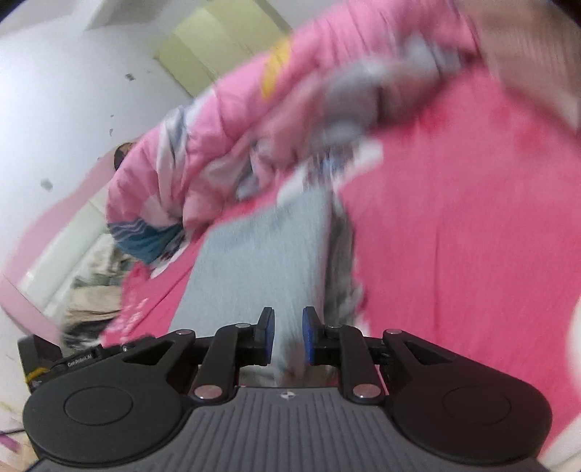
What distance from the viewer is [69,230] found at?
3.526 feet

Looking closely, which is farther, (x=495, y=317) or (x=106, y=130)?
(x=106, y=130)

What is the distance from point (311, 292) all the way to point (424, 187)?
0.178m

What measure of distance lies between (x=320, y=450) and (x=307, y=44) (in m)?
0.697

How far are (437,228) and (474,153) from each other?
13.5cm

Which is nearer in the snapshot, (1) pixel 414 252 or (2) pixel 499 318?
(2) pixel 499 318

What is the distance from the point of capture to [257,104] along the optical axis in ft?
1.843

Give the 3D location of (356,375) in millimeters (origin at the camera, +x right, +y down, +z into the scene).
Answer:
(17, 32, 62)

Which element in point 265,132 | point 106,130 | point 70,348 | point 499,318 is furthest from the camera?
point 106,130

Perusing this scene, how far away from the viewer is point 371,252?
0.246 meters

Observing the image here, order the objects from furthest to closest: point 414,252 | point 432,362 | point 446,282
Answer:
1. point 414,252
2. point 446,282
3. point 432,362

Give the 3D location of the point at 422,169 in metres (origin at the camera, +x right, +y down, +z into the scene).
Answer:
(0.164, -0.097, 0.292)

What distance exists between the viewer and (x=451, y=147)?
0.286 metres

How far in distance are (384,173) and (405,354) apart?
0.322 meters

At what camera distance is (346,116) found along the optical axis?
1.588ft

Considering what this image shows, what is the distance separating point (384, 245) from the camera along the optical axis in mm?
240

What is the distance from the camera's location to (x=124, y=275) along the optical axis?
40.70 inches

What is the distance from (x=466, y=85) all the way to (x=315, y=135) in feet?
1.128

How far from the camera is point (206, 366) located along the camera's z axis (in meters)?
0.066

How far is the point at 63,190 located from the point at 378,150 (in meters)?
1.622

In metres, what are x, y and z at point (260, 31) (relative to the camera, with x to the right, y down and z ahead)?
(-0.224, -1.768, 1.671)

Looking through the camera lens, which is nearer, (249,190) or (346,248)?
(346,248)

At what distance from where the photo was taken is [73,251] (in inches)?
41.66
